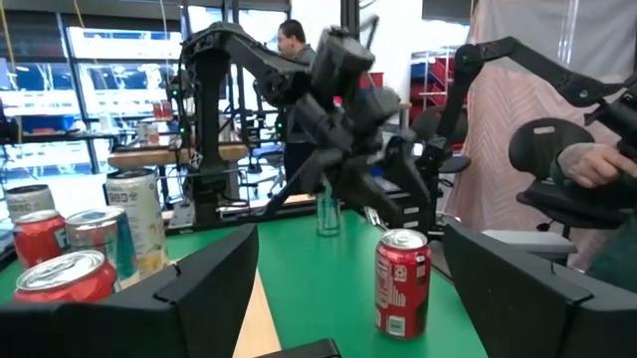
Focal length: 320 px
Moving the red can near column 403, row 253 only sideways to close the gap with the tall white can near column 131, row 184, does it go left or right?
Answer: left
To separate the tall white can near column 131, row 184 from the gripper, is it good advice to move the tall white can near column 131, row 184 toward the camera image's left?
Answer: yes
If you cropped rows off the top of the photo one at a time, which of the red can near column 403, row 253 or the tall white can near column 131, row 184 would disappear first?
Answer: the tall white can
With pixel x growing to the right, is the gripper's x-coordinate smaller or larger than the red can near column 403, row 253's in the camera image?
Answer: smaller
